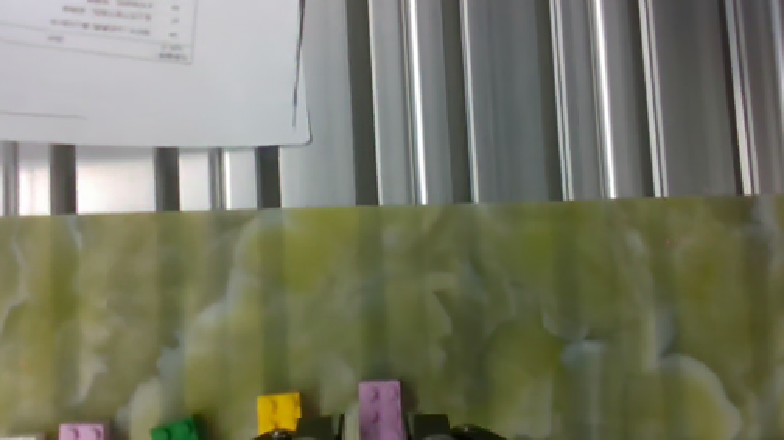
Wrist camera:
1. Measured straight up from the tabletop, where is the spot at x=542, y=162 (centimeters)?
Approximately 0.0 centimetres
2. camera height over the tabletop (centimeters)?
Approximately 28.3 centimetres
